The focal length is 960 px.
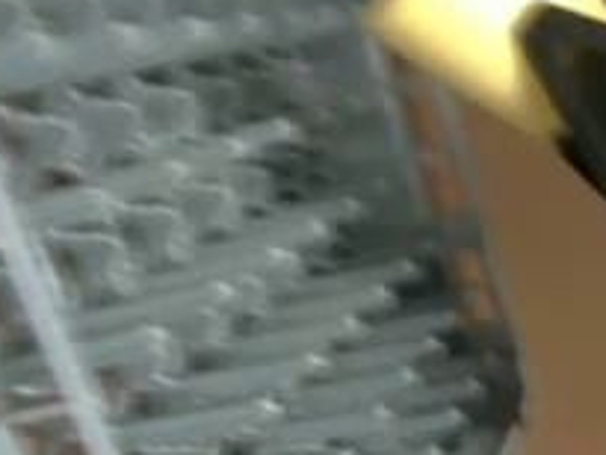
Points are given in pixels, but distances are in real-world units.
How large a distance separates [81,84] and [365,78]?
0.966 ft

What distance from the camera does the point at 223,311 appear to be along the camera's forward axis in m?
0.529

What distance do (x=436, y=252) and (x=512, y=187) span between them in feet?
0.863

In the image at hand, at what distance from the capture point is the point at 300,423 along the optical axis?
0.537m

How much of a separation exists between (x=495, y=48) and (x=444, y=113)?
373 millimetres

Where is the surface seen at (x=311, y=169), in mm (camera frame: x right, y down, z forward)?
(8, -37, 647)

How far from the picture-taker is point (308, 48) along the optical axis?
0.679m

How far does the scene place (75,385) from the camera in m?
0.294

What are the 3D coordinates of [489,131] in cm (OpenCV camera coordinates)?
(18.7, -9.6, 95.0)

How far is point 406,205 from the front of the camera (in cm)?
71.1

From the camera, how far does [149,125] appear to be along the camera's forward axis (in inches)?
20.22

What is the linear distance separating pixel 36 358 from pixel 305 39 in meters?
0.411

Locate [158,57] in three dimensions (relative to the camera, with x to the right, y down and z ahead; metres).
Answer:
(-0.071, -0.086, 0.521)

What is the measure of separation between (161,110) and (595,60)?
0.255 meters

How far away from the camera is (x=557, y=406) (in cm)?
99.6

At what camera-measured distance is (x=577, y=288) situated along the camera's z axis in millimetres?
956

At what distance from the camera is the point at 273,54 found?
639 millimetres

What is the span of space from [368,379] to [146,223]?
163 millimetres
